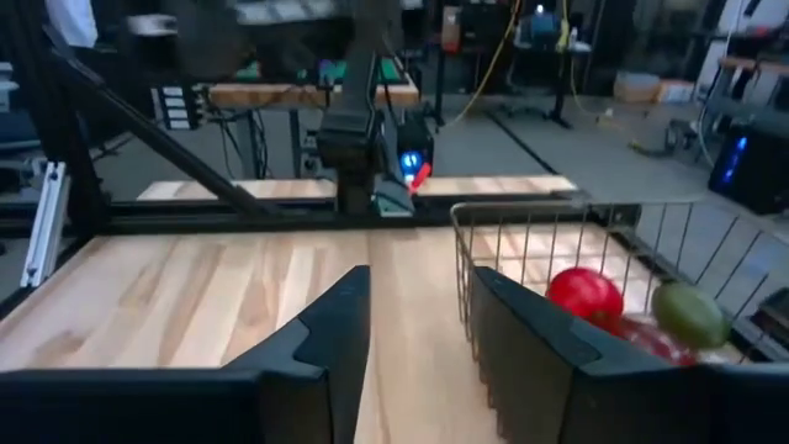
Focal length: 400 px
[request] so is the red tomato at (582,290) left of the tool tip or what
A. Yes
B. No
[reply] B
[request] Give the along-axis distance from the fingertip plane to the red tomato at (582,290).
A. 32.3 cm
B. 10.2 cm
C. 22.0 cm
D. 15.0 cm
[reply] C
